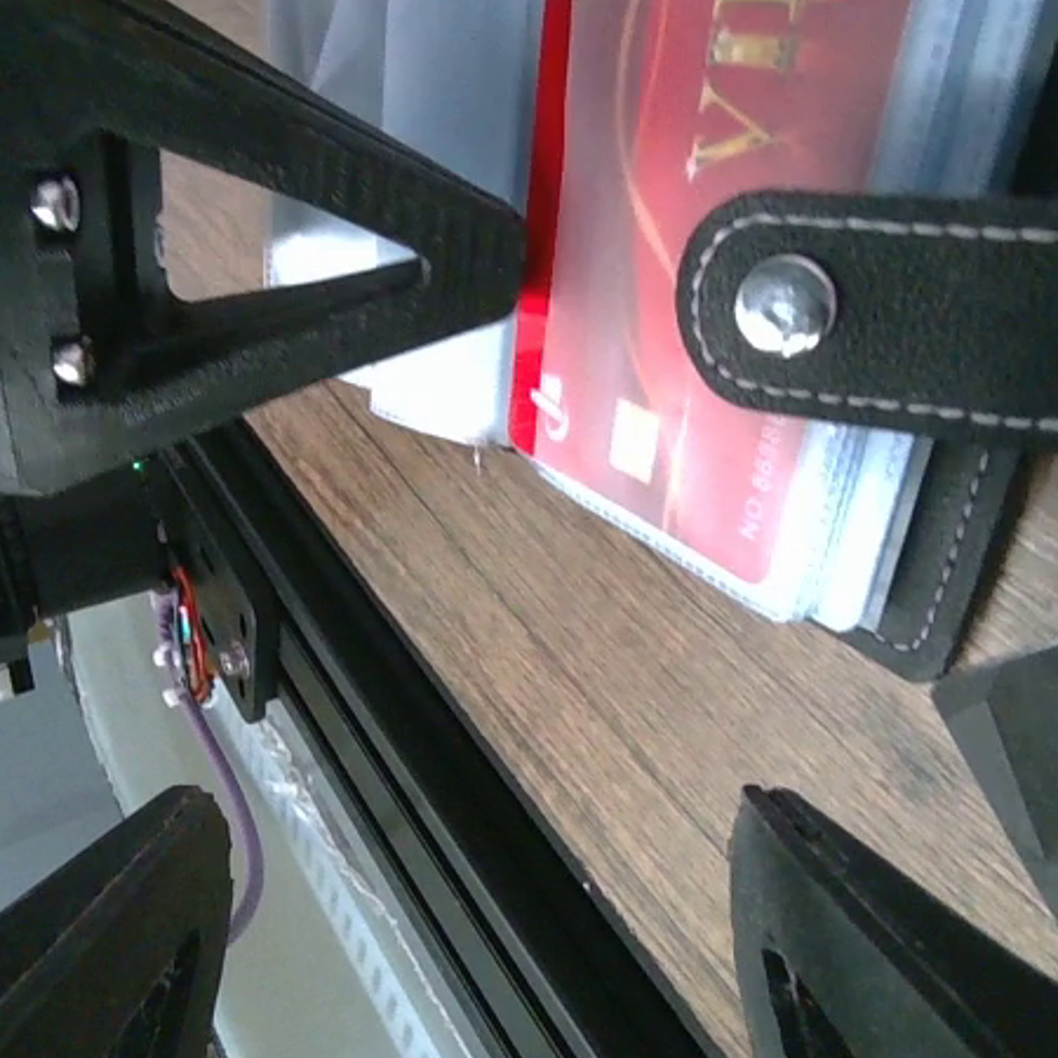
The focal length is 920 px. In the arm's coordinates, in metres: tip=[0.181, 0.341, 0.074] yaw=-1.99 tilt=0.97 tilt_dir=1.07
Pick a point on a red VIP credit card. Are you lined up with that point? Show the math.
Red VIP credit card: pixel (722, 74)
Spot straight below the gripper: (851, 664)
Offset right in the image ≈ -0.018 m
Offset up in the image ≈ 0.075 m
Image right, in the arm's axes = (cos(yaw), sin(yaw)) = (cos(-1.99), sin(-1.99)) = (-0.407, -0.913)
Image up, in the arm's axes = (-sin(yaw), cos(yaw)) = (0.913, -0.407)
Move = offset right × image right + offset up × image up = -0.018 × (-0.407, -0.913) + 0.075 × (0.913, -0.407) = (0.076, -0.014) m
New position = tip + move = (0.181, 0.341) + (0.076, -0.014) = (0.257, 0.327) m
Distance to move = √(0.076² + (-0.014)²) = 0.077 m
Lined up (within 0.02 m)? 0.077 ≥ 0.02, so no
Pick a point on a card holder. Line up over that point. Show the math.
Card holder: pixel (983, 323)
Spot straight below the gripper: (851, 664)
Offset right in the image ≈ 0.021 m
Offset up in the image ≈ 0.053 m
Image right, in the arm's axes = (cos(yaw), sin(yaw)) = (cos(-1.99), sin(-1.99)) = (-0.407, -0.913)
Image up, in the arm's axes = (-sin(yaw), cos(yaw)) = (0.913, -0.407)
Move = offset right × image right + offset up × image up = 0.021 × (-0.407, -0.913) + 0.053 × (0.913, -0.407) = (0.040, -0.041) m
New position = tip + move = (0.181, 0.341) + (0.040, -0.041) = (0.221, 0.300) m
Distance to move = √(0.040² + (-0.041)²) = 0.057 m
Already lined up (within 0.02 m)? 0.057 ≥ 0.02, so no
